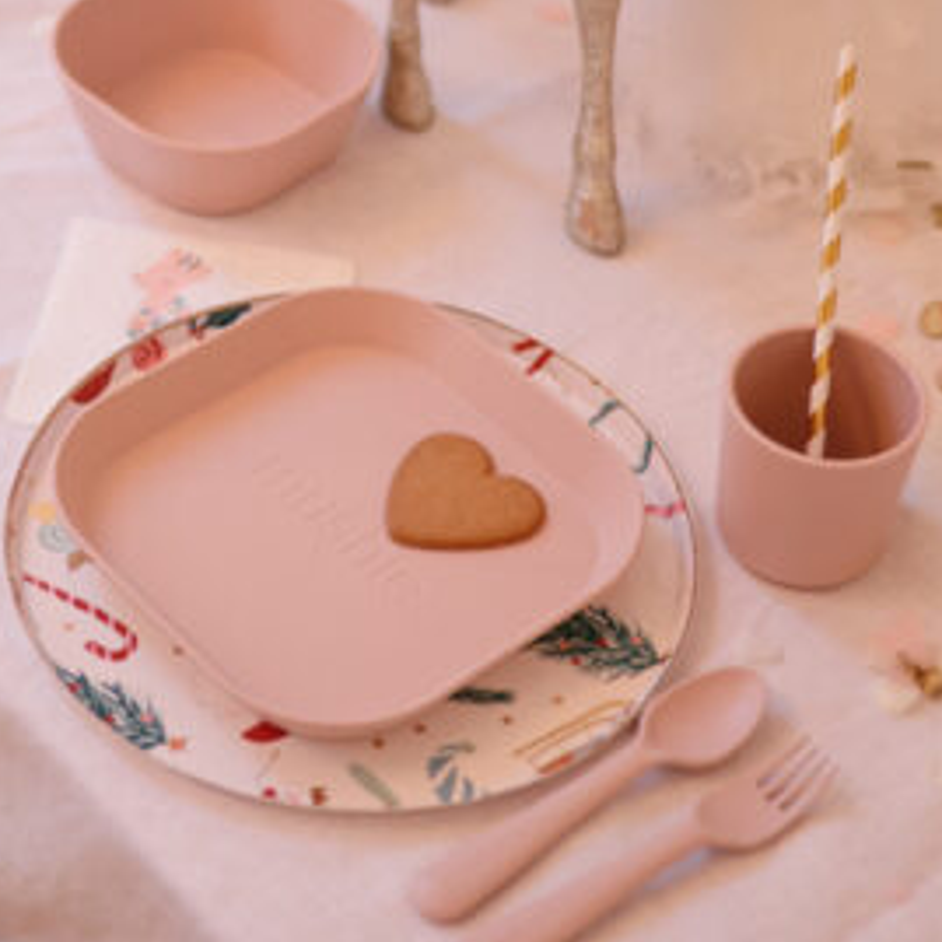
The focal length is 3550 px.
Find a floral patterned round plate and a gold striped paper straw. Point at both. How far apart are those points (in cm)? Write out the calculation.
Floral patterned round plate: at (393, 758), depth: about 122.4 cm
Gold striped paper straw: at (831, 253), depth: about 123.0 cm
Offset in the image plane: about 23.0 cm
Depth offset = 123.0 - 122.4 = 0.6 cm
Straight-line distance = sqrt(offset in the image plane^2 + depth offset^2) = sqrt(23.0^2 + 0.6^2) = 23.0 cm
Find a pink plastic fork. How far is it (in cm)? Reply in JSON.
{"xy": [639, 863], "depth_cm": 118.6}
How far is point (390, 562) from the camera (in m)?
1.297
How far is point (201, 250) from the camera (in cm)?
142.1
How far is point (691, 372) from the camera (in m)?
1.363
